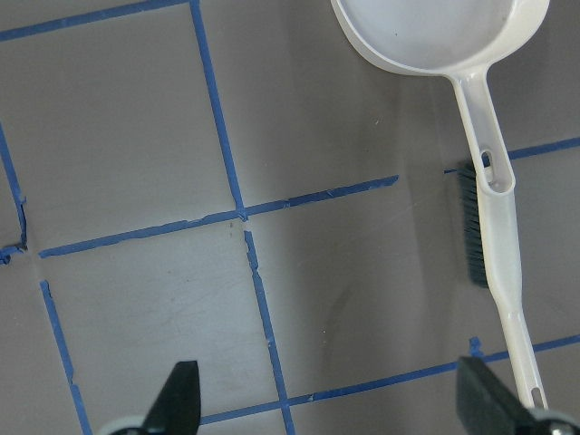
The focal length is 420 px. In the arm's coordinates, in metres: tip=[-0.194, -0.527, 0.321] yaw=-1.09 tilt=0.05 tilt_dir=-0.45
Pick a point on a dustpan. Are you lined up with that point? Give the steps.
Dustpan: pixel (434, 36)
Going straight down, the gripper lands at: (293, 245)
Error right in the picture ≈ 0.161 m
Error up in the picture ≈ 0.231 m
Picture right, in the arm's axes = (cos(yaw), sin(yaw)) = (cos(-1.09), sin(-1.09)) = (0.462, -0.887)
Picture up, in the arm's axes = (-sin(yaw), cos(yaw)) = (0.887, 0.462)
Move = error right × picture right + error up × picture up = 0.161 × (0.462, -0.887) + 0.231 × (0.887, 0.462) = (0.279, -0.036) m
Goal = tip + move = (-0.194, -0.527) + (0.279, -0.036) = (0.085, -0.563) m
Length of the move = √(0.279² + (-0.036)²) = 0.281 m
Lined up (within 0.02 m)? 0.281 ≥ 0.02, so no
